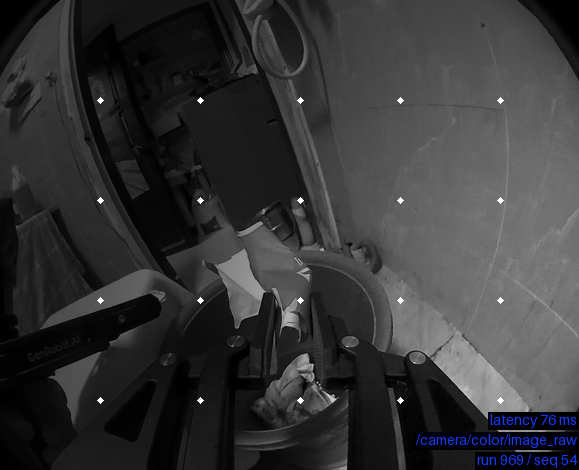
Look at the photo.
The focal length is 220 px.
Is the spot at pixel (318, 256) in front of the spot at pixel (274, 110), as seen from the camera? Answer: Yes.
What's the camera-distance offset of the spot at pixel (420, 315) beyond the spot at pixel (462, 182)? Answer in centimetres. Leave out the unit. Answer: 25.3
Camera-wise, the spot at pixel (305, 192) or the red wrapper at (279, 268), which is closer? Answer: red wrapper at (279, 268)
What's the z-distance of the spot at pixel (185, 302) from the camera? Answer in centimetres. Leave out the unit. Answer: 30.3
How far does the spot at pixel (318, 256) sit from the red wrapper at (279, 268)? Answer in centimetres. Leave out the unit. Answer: 17.8
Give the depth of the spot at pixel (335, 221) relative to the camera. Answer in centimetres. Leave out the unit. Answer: 88.1
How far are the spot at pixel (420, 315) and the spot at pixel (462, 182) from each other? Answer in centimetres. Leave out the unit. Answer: 43.4
